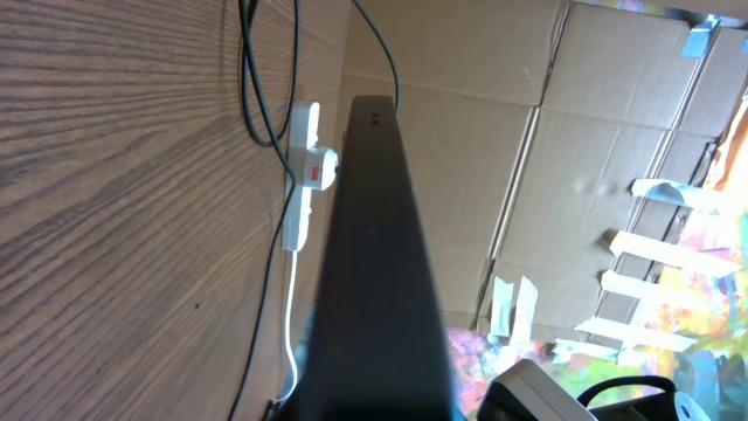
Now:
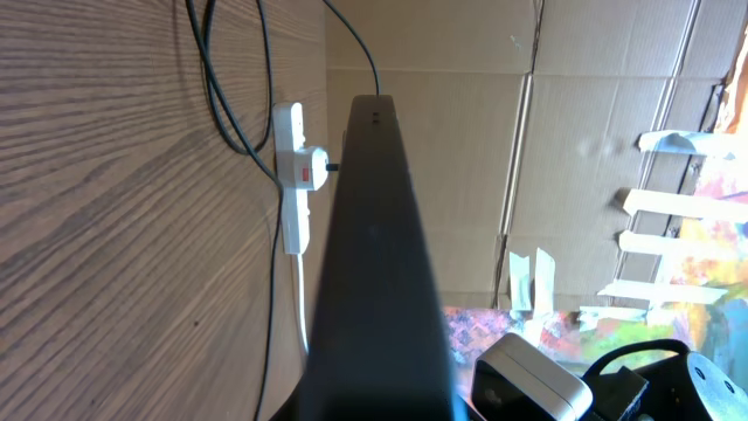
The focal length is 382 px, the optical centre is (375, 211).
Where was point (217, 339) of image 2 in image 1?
[212, 325]
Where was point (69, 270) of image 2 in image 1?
[99, 236]
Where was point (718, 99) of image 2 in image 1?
[710, 157]
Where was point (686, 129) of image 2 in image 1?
[678, 180]
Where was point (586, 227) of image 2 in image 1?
[571, 262]
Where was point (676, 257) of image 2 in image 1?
[653, 302]
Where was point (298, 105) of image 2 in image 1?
[316, 105]
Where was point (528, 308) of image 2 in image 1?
[506, 334]
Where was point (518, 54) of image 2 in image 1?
[529, 86]
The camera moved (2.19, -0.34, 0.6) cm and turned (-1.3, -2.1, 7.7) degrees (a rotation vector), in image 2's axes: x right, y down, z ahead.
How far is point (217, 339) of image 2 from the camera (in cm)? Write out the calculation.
Same point in image 1: (212, 325)
Lens distortion: small
With the camera's turn undone = (212, 325) rotated by (1.3, 2.1, -7.7) degrees = (245, 334)
Disparity in x = 245 - 217 = 28 px
Pixels from centre = 245 - 375 = -130 px
Depth = (focal length * move right - pixels from centre * move ahead) / disparity = (382 * 2.19 - (-130) * 0.6) / 28 = (836.58 - (-78)) / 28 = 914.58 / 28 = 32.7 cm
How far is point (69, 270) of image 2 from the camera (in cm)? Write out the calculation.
Same point in image 1: (99, 236)
Lens distortion: small
With the camera's turn undone = (99, 236) rotated by (1.3, 2.1, -7.7) degrees = (125, 262)
Disparity in x = 125 - 69 = 56 px
Pixels from centre = 125 - 375 = -250 px
Depth = (focal length * move right - pixels from centre * move ahead) / disparity = (382 * 2.19 - (-250) * 0.6) / 56 = (836.58 - (-150)) / 56 = 986.58 / 56 = 17.6 cm
